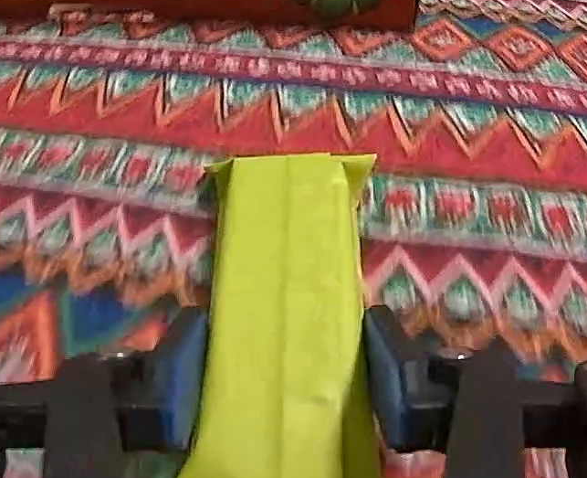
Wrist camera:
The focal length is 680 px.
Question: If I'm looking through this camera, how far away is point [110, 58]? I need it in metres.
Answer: 0.290 metres

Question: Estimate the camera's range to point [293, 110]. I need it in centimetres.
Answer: 25.5 centimetres

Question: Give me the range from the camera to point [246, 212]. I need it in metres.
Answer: 0.157 metres

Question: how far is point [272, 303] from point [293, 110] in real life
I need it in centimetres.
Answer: 13.4 centimetres

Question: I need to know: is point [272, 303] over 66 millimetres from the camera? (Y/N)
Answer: Y

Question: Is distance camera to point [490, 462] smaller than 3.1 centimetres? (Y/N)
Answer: N

